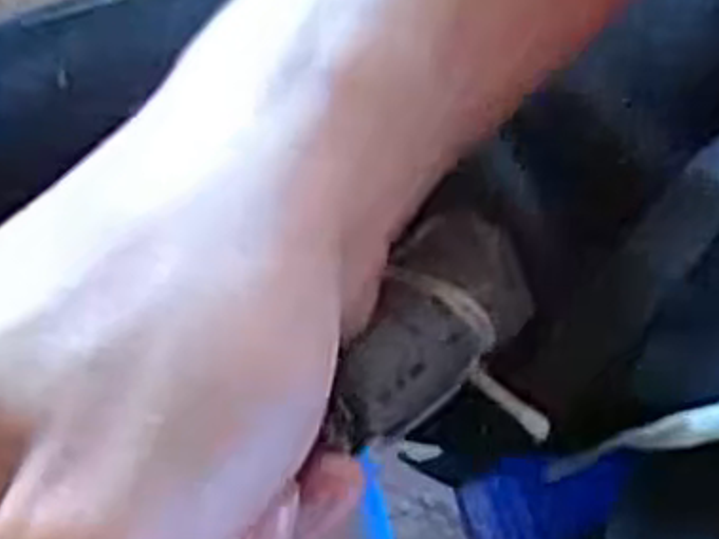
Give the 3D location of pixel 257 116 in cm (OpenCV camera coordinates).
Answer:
(-1.5, -2.3, 19.9)

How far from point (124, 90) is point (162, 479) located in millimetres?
332

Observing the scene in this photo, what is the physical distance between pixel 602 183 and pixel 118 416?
0.306 m

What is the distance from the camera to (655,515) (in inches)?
18.17

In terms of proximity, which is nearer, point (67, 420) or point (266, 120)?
point (67, 420)

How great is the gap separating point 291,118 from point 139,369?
44 millimetres

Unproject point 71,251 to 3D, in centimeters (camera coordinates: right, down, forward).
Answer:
(-4.2, -0.3, 19.3)

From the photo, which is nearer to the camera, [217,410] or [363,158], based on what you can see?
[217,410]

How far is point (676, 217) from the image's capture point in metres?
0.453

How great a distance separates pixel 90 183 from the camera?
0.676 feet

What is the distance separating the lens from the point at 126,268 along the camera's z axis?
18.8cm

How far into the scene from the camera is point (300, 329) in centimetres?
19.3

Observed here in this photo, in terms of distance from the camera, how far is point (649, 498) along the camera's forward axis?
463 millimetres

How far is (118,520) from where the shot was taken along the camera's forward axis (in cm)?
17.5

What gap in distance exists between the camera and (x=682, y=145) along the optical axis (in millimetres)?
450

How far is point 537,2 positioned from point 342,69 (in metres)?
0.059

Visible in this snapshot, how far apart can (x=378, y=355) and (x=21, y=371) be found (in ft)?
0.245

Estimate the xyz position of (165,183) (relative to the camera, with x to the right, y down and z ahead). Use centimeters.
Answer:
(-2.9, -1.3, 19.8)

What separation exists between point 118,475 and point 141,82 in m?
0.336

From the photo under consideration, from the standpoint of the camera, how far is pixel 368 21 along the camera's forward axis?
0.672ft
